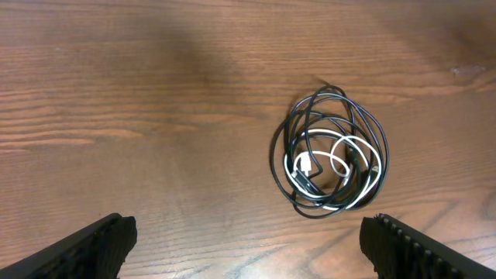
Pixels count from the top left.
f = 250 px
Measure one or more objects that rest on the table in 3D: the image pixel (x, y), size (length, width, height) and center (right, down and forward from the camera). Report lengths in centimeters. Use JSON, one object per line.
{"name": "black cable", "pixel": [307, 199], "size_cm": [19.5, 17.5, 3.0], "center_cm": [12.8, 1.9, 37.1]}

